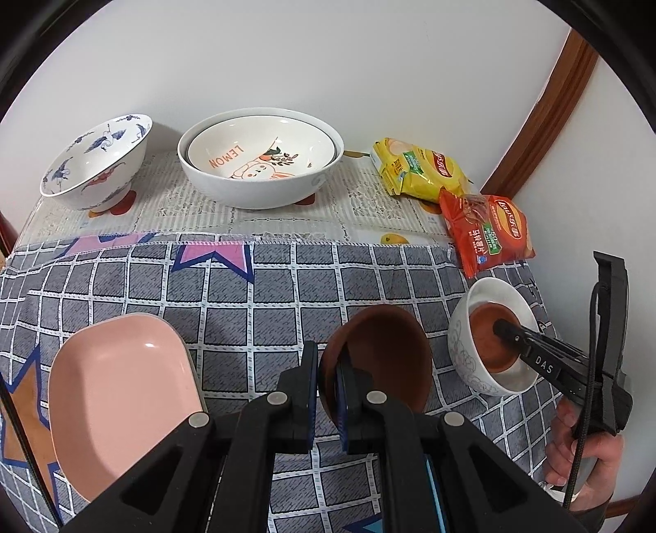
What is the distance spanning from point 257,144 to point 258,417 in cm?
35.4

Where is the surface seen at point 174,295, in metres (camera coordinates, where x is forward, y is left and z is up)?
(0.203, 0.137, -0.009)

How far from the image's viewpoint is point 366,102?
31.9 centimetres

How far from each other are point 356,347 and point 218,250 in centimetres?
16.7

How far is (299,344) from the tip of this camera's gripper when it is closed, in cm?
8.1

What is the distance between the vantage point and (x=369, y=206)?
0.320 metres

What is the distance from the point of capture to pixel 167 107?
24.9cm

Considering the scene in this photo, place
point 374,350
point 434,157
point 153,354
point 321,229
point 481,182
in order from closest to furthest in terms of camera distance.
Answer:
point 374,350 < point 153,354 < point 321,229 < point 434,157 < point 481,182

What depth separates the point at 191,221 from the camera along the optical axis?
0.818 feet

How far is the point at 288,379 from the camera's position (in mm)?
90

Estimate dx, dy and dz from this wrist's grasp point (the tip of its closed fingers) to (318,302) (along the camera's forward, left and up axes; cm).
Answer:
(10.0, 0.5, 1.9)

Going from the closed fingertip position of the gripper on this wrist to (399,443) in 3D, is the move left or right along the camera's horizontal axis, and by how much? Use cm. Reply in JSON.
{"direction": "right", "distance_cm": 2.1}

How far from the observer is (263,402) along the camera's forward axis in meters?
0.075

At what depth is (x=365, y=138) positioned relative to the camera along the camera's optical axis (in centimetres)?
37.8

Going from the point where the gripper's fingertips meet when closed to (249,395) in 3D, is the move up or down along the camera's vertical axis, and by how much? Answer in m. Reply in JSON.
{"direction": "down", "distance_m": 0.052}

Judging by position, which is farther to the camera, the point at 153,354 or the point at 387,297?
the point at 387,297

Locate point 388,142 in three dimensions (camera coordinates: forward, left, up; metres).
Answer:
(0.334, -0.099, 0.219)

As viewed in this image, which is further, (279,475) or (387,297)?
(387,297)

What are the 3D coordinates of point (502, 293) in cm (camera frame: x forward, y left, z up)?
(22.8, -19.7, -0.9)

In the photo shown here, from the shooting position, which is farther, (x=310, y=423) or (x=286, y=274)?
(x=286, y=274)

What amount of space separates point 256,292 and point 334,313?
73mm

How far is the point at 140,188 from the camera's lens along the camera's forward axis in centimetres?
26.2

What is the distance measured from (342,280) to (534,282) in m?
0.362

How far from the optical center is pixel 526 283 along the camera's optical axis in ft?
1.076

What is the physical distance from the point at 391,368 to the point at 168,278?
0.663ft

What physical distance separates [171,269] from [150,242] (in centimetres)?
4.0

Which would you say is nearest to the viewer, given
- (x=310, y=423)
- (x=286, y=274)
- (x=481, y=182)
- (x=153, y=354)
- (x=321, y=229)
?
(x=310, y=423)
